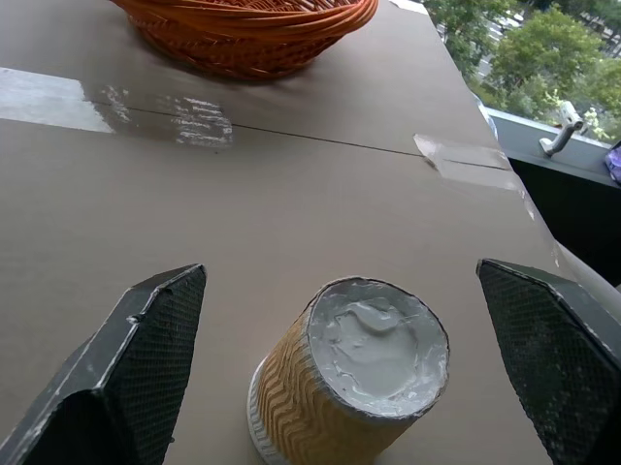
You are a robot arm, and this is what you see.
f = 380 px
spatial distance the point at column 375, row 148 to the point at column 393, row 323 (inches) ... 8.8
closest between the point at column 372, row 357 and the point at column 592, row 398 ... point at column 592, row 398
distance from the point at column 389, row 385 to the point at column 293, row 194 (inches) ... 6.6
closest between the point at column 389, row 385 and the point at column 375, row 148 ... point at column 389, row 385
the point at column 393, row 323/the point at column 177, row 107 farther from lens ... point at column 177, row 107
